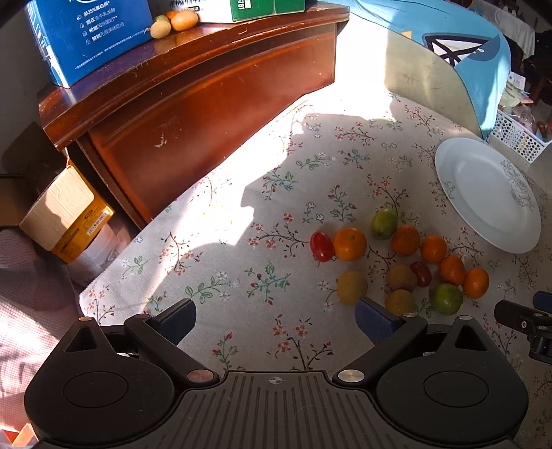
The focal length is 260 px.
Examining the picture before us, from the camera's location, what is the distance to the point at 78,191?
11.29 inches

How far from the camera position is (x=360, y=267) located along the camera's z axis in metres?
0.240

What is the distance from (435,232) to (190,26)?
15.15 inches

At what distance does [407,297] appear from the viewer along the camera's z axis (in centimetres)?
19.7

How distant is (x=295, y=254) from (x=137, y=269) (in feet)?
0.560

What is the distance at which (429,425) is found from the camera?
3.7 cm

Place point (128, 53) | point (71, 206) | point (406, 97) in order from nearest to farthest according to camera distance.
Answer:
point (128, 53)
point (71, 206)
point (406, 97)

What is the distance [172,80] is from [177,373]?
0.849 feet

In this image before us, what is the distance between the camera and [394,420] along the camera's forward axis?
42 mm

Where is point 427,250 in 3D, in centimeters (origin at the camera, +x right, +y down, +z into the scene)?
(14.8, 1.1, 22.2)

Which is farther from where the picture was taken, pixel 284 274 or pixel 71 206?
pixel 71 206

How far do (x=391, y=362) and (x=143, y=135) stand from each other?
27.4cm

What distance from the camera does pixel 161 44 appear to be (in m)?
0.195

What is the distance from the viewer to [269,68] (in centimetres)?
30.1

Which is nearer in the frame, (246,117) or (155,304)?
(155,304)

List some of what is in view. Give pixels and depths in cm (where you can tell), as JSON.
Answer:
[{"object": "blue box", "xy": [90, 35]}, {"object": "dark wooden cabinet", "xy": [206, 90], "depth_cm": 25.1}, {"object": "empty white plate", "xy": [489, 193], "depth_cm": 27.0}]

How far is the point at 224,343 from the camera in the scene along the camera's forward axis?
0.681 feet

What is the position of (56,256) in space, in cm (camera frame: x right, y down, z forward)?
(-37.1, 3.0, 31.5)
